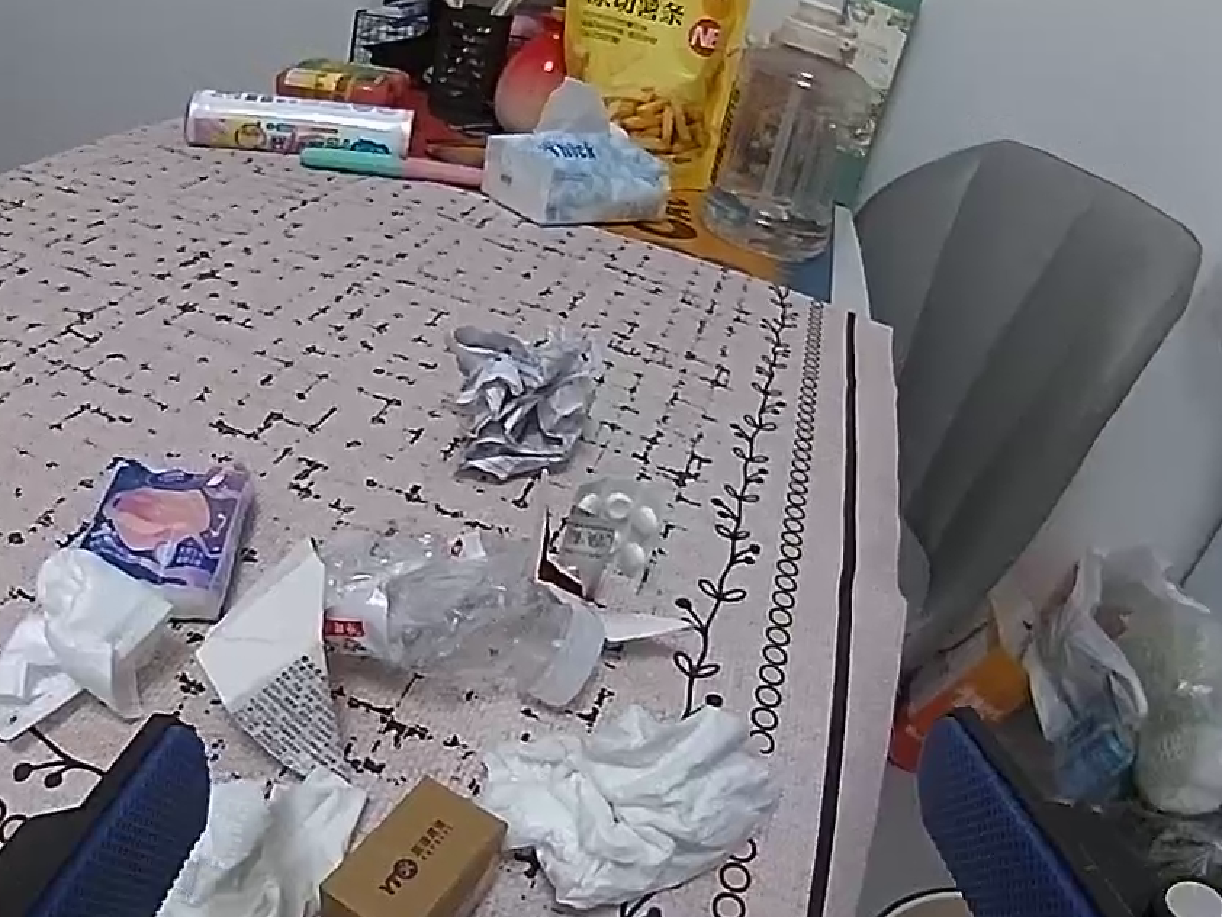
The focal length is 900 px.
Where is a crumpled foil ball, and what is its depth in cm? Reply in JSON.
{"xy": [524, 399], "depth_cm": 38.7}
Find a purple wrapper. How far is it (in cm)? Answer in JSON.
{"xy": [169, 530], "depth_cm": 29.1}
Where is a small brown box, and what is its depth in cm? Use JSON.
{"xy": [411, 900], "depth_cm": 19.2}
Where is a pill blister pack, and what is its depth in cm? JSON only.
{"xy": [618, 530], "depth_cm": 34.3}
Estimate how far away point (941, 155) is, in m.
1.028
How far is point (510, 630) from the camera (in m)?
0.285
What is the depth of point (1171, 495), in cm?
113.3
